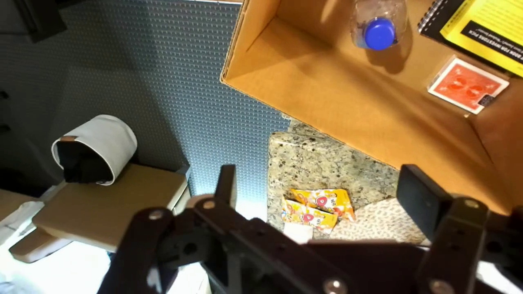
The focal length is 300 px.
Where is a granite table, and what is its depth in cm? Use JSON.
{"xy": [318, 151], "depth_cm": 49.8}
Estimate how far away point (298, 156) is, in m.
0.51
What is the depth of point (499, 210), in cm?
33.0
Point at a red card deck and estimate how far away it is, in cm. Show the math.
Location: (468, 86)
Edge pixels: (438, 72), (493, 98)
Size in the image = sqrt((493 - 438)^2 + (98 - 72)^2) = 61 px
Real size: about 9.4 cm
Depth = focal length * real size / size in the image = 300 * 9.4 / 61 = 46.2 cm
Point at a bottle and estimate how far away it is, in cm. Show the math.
Location: (380, 34)
Edge pixels: (351, 25), (406, 25)
Size in the image = 406 - 351 = 55 px
Real size: about 6.4 cm
Depth = focal length * real size / size in the image = 300 * 6.4 / 55 = 34.9 cm
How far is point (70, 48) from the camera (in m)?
1.54
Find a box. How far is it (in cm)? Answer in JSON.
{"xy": [327, 98], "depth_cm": 36.5}
